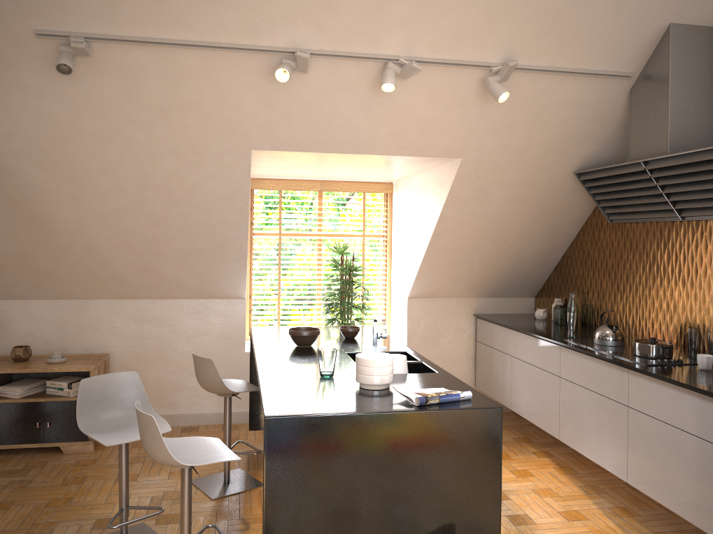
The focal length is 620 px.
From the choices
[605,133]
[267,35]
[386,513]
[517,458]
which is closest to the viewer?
[386,513]

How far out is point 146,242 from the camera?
4670 millimetres

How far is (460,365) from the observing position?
5818 mm

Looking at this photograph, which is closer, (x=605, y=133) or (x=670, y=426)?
(x=670, y=426)

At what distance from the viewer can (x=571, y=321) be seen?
4.45 m

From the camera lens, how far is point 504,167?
175 inches

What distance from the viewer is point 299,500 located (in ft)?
8.19

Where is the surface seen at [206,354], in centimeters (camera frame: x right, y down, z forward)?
(-129, 75, 537)

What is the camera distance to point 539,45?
11.9 feet

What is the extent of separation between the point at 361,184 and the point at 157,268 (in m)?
2.16

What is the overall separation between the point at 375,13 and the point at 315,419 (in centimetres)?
218

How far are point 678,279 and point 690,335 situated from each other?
45 centimetres

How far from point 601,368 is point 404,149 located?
1875mm

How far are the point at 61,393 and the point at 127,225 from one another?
1.36 m

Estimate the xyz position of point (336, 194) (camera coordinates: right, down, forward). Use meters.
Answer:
(-0.20, -0.73, 6.20)

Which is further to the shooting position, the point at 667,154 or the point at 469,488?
the point at 667,154

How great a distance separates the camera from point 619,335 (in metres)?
4.10

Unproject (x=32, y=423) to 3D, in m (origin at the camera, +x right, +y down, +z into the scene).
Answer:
(-2.36, 1.14, 4.57)

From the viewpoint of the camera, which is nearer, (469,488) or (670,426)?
(469,488)

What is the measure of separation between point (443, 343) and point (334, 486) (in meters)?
3.38

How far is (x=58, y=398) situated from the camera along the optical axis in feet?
15.1

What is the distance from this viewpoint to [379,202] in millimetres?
6196

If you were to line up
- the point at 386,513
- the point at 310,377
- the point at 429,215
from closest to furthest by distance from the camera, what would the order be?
the point at 386,513 → the point at 310,377 → the point at 429,215
